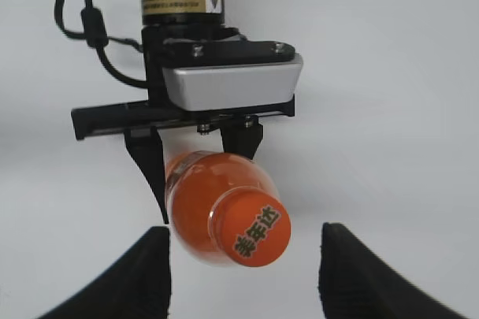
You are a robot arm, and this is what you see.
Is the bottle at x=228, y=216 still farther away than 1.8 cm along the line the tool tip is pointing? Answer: yes
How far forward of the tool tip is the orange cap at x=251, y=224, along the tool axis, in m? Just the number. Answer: 0.029
